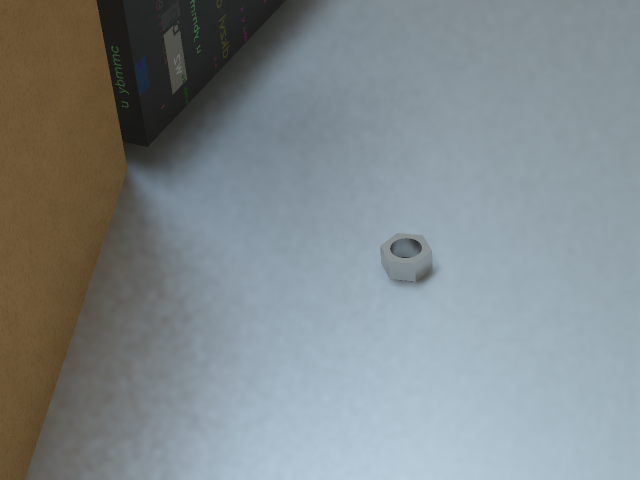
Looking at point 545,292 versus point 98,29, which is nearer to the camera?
point 545,292

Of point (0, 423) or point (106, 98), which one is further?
point (106, 98)

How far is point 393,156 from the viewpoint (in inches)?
17.38

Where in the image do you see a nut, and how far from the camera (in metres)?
(406, 249), 0.400 metres

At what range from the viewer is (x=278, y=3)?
0.52 metres

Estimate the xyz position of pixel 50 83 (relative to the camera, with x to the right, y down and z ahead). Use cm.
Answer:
(-7.0, -4.1, 36.4)

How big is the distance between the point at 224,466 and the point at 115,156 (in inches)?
4.96

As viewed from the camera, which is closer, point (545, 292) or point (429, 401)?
point (429, 401)

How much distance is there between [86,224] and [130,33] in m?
0.07

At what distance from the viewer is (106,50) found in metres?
0.44

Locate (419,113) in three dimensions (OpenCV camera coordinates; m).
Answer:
(0.033, -0.041, 0.460)

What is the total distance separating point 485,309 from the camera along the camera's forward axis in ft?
1.25

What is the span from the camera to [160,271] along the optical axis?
0.40 metres

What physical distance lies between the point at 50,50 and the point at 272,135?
10.7 centimetres

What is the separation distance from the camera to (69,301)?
38.2cm

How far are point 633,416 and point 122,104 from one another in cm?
19.3

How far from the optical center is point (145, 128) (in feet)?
1.48

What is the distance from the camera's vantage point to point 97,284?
0.40m
